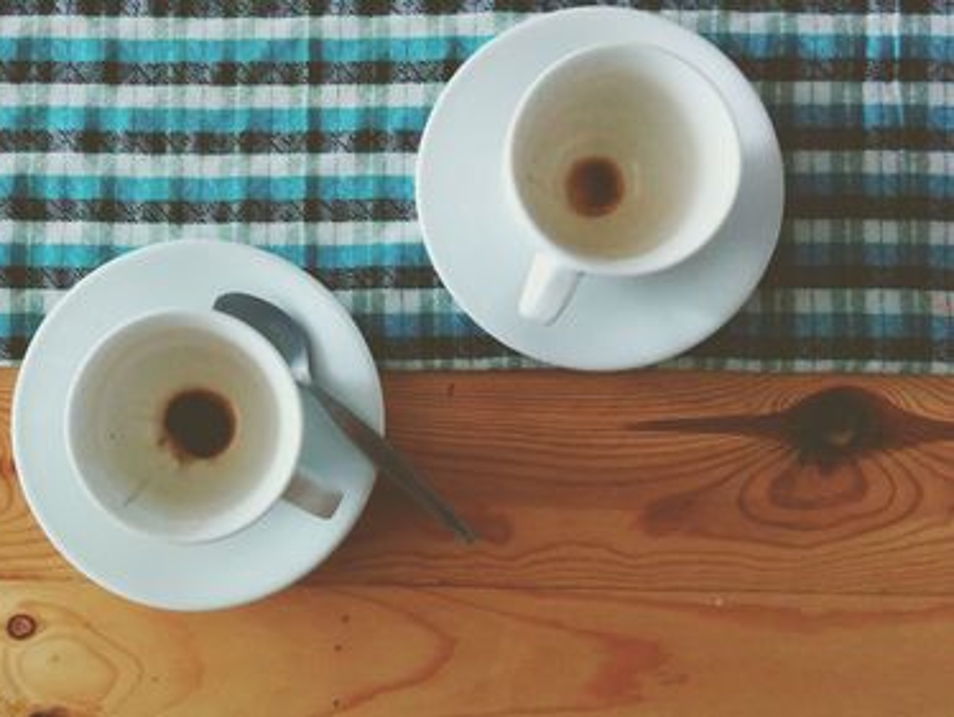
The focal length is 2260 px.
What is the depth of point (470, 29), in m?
0.939
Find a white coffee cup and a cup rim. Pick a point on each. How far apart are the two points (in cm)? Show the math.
White coffee cup: pixel (190, 427), depth ≈ 88.8 cm
Cup rim: pixel (271, 378), depth ≈ 86.7 cm
Offset across the image ≈ 3.8 cm
Depth offset = 88.8 − 86.7 = 2.1 cm
Distance = √(offset across the image² + depth offset²) = √(3.8² + 2.1²) = 4.3 cm
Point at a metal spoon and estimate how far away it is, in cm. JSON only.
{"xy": [332, 406], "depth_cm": 87.6}
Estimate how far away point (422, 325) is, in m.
0.929
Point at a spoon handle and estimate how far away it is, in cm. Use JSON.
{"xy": [388, 460], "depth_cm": 88.1}
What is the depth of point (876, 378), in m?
0.924
